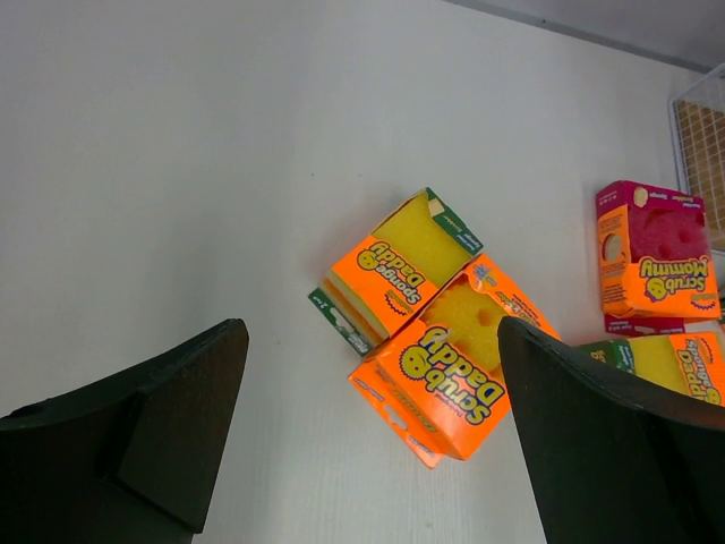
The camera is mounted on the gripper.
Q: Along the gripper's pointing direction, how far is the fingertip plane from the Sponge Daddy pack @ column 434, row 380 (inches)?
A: ~2.9 in.
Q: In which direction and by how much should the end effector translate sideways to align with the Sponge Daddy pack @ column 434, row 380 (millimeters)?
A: Right 49 mm.
